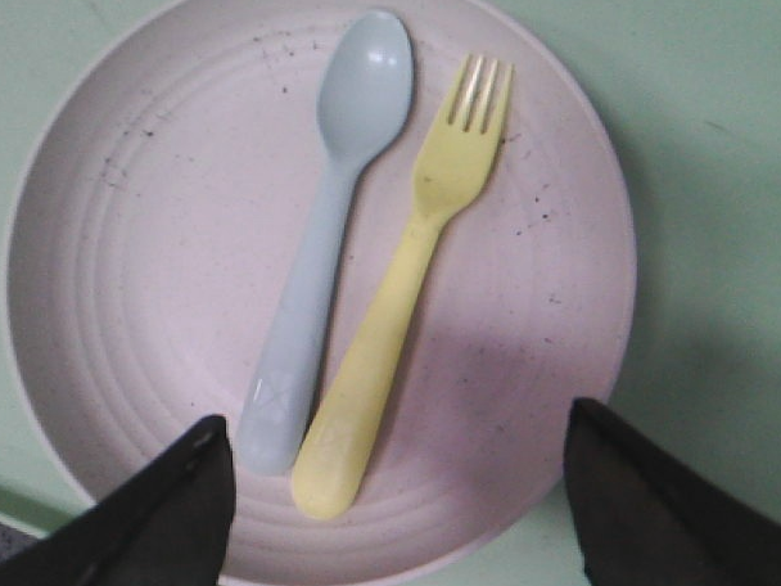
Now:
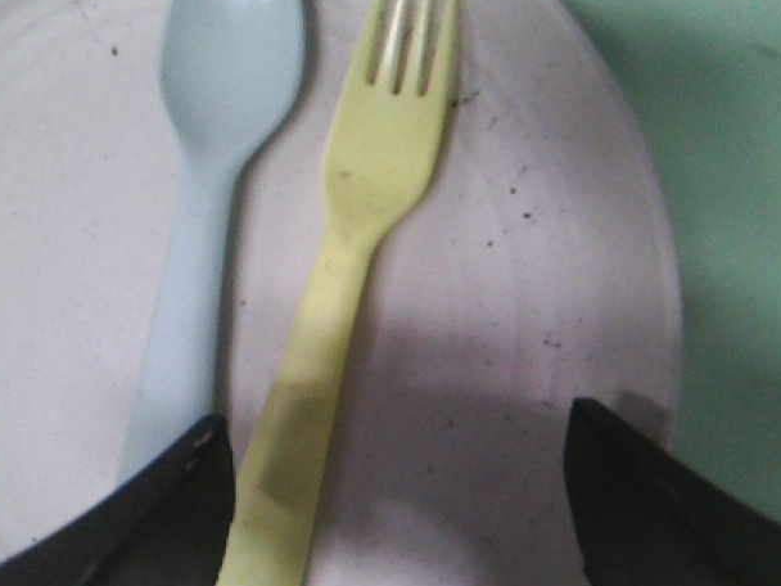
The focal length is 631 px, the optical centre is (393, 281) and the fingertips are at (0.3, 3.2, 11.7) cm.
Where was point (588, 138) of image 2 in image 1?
[588, 167]
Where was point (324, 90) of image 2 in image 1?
[418, 126]
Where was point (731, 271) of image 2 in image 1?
[680, 269]
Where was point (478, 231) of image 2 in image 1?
[511, 224]
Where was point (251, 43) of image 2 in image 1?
[377, 91]
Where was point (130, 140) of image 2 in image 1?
[289, 146]
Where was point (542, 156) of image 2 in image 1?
[558, 178]
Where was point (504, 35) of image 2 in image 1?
[539, 99]
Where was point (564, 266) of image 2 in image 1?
[566, 250]
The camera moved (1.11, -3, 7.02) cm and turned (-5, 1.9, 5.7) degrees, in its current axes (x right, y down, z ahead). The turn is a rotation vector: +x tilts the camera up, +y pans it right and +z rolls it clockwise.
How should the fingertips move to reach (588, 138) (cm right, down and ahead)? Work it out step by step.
In image 1: (588, 167)
Lens distortion: small
Corrected for the turn = (588, 167) rotated by (5, -1.9, -5.7) degrees = (554, 92)
Parallax in y = 92 − 138 = -46 px
Pixels from centre = 92 − 281 = -189 px
Depth = (focal length × move down − pixels from centre × move ahead) ÷ parallax = (631 × (-3) − (-189) × 7.02) ÷ (-46) = (-1893 − (-1326.78)) ÷ (-46) = -566.22 ÷ (-46) = 12.3 cm
Right of the camera = (x − centre x) × depth ÷ focal length = (588 − 393) × 12.3 ÷ 631 = 3.8 cm
Down from the camera = (y − centre y) × depth ÷ focal length = (138 − 281) × 12.3 ÷ 631 = -2.8 cm
From the fingertips = (right, down, depth) − fingertips = (3.8, -2.8, 12.3) − (0.3, 3.2, 11.7) = (3.5, -6.0, 0.6) cm
Between the fingers? no
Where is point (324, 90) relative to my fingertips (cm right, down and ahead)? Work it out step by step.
In image 1: (418, 126)
Lens distortion: small
Corrected for the turn = (418, 126) rotated by (5, -1.9, -5.7) degrees = (379, 66)
Parallax in x = 379 − 324 = 55 px
Pixels from centre = 379 − 393 = -14 px
Depth = (focal length × move right − pixels from centre × move ahead) ÷ parallax = (631 × 1.11 − (-14) × 7.02) ÷ 55 = (700.41 − (-98.28)) ÷ 55 = 798.69 ÷ 55 = 14.5 cm
Right of the camera = (x − centre x) × depth ÷ focal length = (324 − 393) × 14.5 ÷ 631 = -1.6 cm
Down from the camera = (y − centre y) × depth ÷ focal length = (90 − 281) × 14.5 ÷ 631 = -4.4 cm
From the fingertips = (right, down, depth) − fingertips = (-1.6, -4.4, 14.5) − (0.3, 3.2, 11.7) = (-1.9, -7.6, 2.8) cm
Between the fingers? no
